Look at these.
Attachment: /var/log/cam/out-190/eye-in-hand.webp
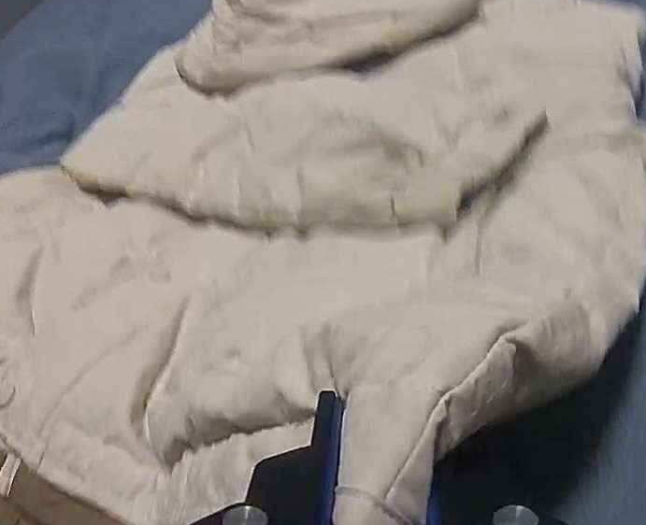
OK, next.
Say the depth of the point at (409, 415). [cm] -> 9.9 cm.
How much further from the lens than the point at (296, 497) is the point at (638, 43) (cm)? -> 31.6 cm.
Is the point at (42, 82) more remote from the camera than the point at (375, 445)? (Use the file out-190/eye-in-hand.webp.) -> Yes.
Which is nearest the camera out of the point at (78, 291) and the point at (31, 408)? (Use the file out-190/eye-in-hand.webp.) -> The point at (31, 408).
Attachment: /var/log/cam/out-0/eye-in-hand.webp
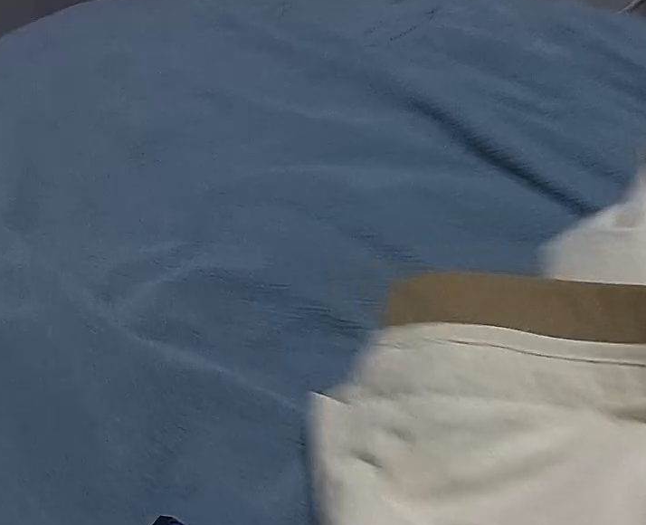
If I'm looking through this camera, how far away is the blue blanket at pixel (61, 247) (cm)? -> 34.0 cm.
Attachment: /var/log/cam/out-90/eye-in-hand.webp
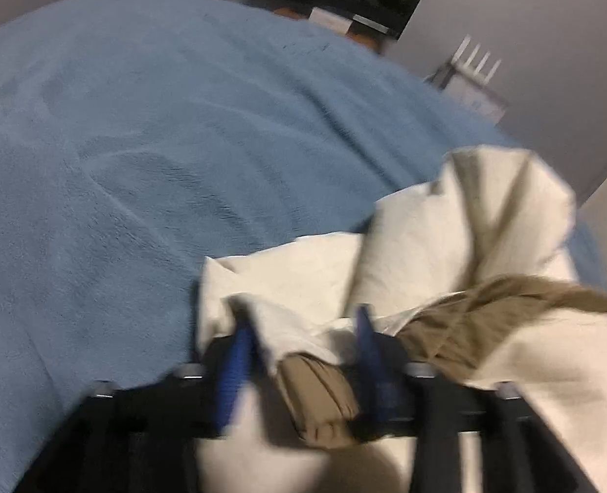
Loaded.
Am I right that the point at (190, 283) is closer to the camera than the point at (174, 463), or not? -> No.
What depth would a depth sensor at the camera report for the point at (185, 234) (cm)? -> 17.8 cm.
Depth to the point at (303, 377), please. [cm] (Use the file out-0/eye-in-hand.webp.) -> 25.2 cm.
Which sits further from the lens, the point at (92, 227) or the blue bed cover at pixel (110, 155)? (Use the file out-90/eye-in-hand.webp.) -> The blue bed cover at pixel (110, 155).
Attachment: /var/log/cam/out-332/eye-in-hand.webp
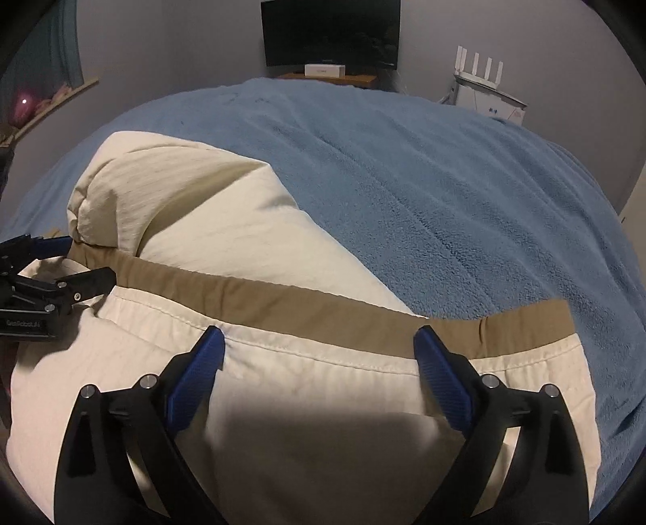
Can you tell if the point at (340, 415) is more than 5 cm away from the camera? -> Yes.
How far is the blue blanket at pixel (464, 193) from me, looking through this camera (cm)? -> 19.7 cm.
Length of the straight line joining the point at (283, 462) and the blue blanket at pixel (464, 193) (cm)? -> 23.9 cm.
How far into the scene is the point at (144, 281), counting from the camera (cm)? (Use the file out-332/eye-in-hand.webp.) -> 12.4 cm.
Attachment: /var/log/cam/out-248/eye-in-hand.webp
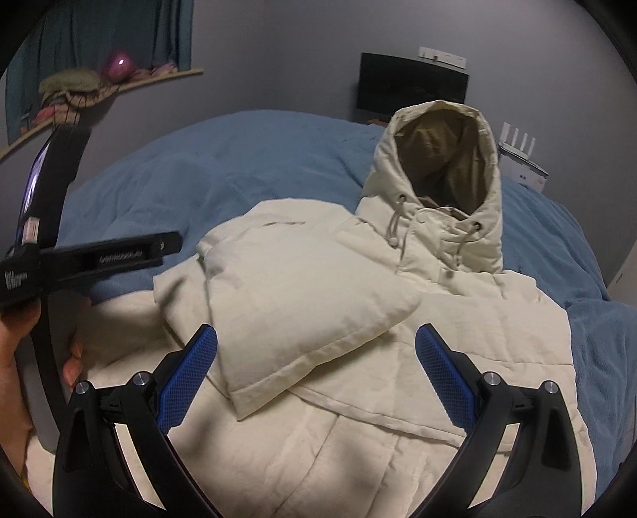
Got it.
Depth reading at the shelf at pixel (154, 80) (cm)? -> 104.0 cm.
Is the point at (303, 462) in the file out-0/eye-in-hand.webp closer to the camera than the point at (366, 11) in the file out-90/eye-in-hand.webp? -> Yes.
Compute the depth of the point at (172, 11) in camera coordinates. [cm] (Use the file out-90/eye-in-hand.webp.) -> 41.2 cm.
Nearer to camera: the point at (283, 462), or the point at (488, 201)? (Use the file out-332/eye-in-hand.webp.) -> The point at (283, 462).
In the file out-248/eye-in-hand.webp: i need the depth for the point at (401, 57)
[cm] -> 109.3 cm.
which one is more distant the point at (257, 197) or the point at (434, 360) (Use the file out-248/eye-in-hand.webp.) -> The point at (257, 197).
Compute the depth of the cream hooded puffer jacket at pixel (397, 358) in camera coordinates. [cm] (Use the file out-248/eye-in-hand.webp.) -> 21.7 cm.
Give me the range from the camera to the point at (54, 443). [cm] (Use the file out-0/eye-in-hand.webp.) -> 22.2 cm.
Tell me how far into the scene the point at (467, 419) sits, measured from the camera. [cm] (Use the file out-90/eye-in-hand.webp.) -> 6.2 cm.
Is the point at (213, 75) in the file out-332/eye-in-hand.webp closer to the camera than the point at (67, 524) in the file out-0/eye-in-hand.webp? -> No.
